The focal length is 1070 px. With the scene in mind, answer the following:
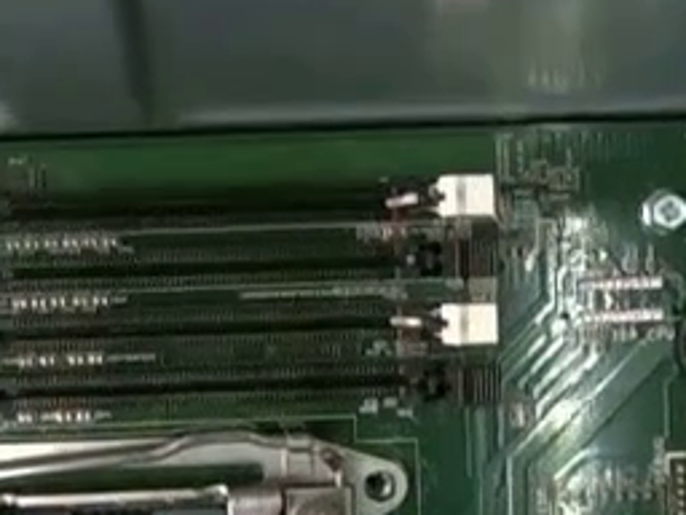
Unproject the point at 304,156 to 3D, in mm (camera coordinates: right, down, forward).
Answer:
(-7, -17, 187)

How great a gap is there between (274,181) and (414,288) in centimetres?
3.0

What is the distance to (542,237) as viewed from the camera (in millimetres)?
195

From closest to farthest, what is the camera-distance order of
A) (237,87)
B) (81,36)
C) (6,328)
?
(81,36) → (237,87) → (6,328)

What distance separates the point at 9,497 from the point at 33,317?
0.102ft

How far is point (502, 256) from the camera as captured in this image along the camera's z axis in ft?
0.64

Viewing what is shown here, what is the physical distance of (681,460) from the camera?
198 millimetres

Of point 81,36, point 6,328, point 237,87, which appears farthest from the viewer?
point 6,328

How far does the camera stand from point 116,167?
0.18 meters

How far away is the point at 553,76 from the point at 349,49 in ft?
0.12

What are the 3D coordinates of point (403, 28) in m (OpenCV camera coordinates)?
(0.006, -0.026, 0.123)

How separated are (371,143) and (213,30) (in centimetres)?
7.3

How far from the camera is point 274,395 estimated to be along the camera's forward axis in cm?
18.5

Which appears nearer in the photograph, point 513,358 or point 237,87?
point 237,87

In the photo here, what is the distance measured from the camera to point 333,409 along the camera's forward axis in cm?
18.8

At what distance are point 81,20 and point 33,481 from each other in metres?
0.10

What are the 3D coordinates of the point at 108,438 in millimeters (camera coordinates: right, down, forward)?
(-41, 32, 181)

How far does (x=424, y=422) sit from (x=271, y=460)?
2.8 centimetres

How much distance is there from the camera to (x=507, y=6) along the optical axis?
0.12 meters

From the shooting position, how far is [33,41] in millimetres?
117

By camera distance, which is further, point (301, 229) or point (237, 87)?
point (301, 229)

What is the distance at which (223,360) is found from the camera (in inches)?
7.24

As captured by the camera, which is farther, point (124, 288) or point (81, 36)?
point (124, 288)
